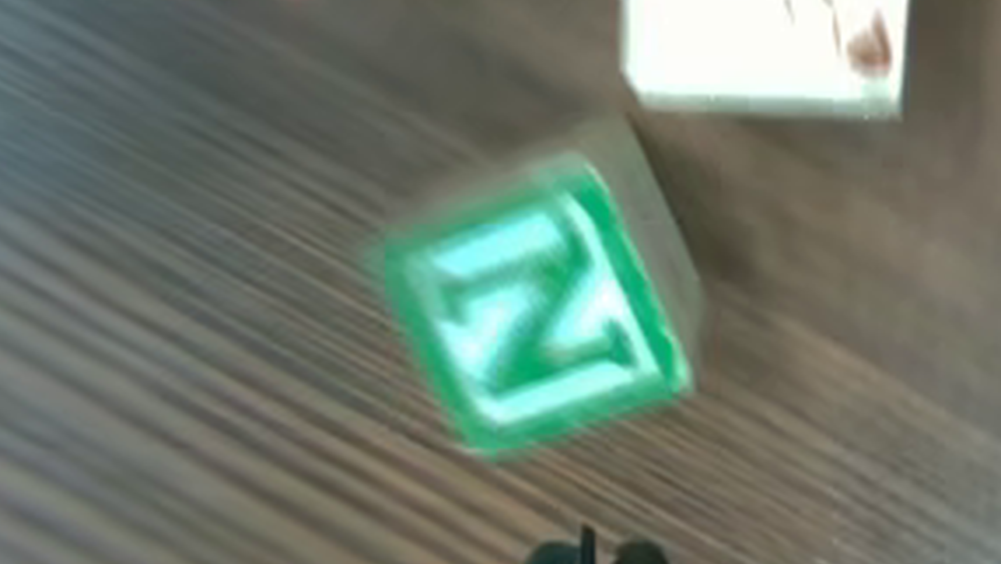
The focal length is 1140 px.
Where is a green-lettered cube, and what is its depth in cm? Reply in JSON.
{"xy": [544, 289], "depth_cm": 13.3}
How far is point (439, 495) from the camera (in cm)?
17.7
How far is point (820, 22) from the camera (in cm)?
12.0
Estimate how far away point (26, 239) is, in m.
0.175
